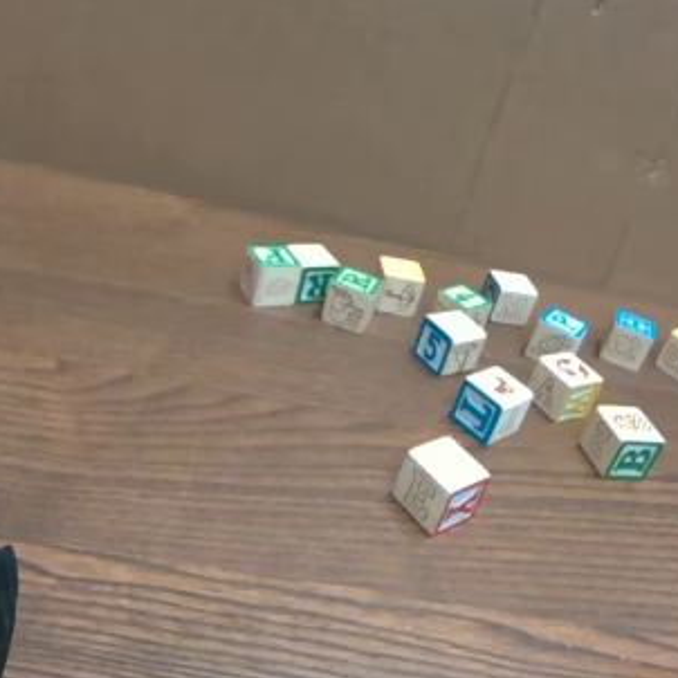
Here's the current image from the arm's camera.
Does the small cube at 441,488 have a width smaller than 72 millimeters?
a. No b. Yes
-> b.
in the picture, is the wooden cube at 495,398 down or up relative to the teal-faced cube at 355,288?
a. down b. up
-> a.
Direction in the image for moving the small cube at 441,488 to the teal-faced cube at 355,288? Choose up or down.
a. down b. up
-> b.
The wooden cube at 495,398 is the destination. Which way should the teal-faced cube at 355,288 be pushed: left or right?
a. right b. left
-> a.
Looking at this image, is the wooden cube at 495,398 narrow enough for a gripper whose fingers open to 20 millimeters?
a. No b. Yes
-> a.
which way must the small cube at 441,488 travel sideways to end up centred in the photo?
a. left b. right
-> a.
